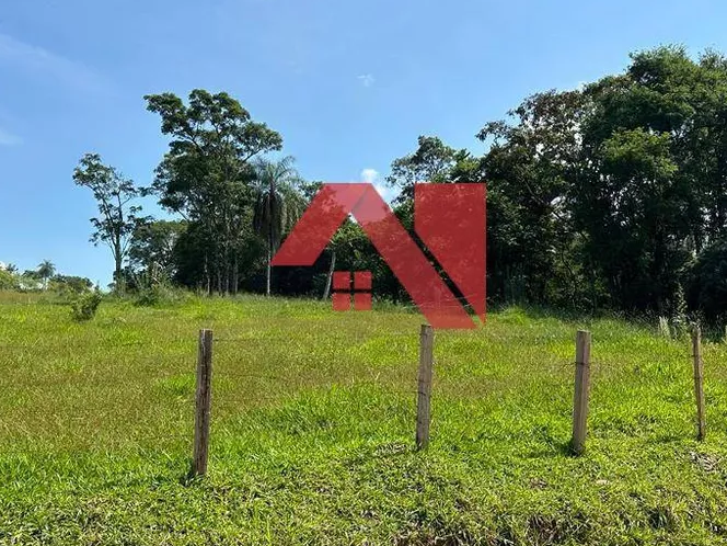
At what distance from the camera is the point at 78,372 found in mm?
8721

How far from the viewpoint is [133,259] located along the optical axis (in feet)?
189

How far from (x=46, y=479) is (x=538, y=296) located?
29200 mm

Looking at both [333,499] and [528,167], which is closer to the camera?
[333,499]

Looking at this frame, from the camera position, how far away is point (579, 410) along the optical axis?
17.9ft

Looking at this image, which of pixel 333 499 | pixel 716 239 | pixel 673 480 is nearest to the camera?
pixel 333 499

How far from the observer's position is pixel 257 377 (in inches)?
323

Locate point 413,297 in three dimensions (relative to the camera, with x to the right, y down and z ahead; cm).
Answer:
(248, 118, 3134)

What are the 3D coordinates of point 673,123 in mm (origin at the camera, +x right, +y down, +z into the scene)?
(12372, -5999, 24669)

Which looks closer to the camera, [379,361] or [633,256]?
[379,361]

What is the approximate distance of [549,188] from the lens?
2989 centimetres

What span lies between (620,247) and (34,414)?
76.4 ft

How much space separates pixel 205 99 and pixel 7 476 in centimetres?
3573

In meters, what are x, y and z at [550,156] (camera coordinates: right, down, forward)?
(8.82, -5.56, 29.20)

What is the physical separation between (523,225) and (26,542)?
28876 millimetres

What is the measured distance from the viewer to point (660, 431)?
20.3ft

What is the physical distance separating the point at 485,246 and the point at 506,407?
955 inches

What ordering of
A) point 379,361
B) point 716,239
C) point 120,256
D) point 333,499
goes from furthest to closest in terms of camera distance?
point 120,256, point 716,239, point 379,361, point 333,499

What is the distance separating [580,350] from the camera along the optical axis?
5508mm

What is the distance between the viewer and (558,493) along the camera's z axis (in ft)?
15.2

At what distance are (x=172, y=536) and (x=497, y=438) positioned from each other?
10.3 ft

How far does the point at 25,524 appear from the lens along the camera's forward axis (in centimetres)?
369
